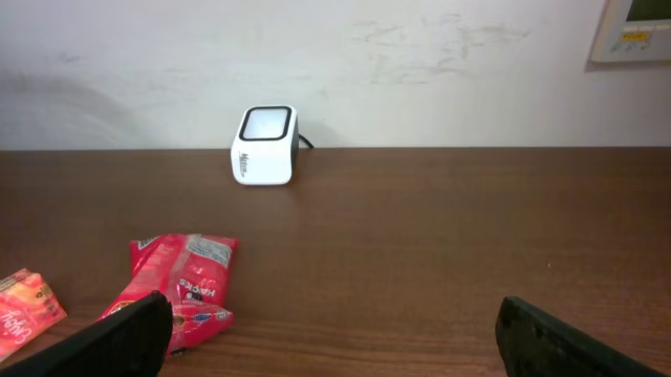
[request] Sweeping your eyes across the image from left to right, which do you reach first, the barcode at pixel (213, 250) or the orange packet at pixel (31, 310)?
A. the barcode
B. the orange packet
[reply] B
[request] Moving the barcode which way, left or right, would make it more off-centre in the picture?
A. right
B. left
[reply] B
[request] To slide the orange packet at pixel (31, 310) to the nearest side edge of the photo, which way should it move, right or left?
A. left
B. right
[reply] A
